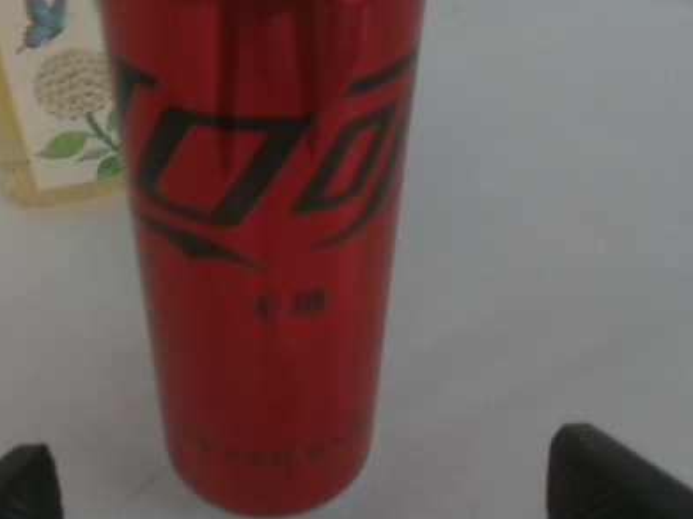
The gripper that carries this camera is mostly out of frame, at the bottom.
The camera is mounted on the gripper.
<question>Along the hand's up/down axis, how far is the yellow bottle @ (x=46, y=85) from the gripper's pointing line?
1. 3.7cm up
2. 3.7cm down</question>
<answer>1.</answer>
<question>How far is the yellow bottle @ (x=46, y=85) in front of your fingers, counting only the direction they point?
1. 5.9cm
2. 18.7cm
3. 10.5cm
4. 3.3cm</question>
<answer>2.</answer>
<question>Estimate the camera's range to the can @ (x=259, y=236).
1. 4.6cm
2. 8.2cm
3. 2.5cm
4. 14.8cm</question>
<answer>4.</answer>
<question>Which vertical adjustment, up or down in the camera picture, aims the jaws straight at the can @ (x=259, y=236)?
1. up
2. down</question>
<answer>1.</answer>
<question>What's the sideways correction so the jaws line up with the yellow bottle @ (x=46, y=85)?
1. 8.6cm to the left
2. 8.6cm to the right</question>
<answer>1.</answer>
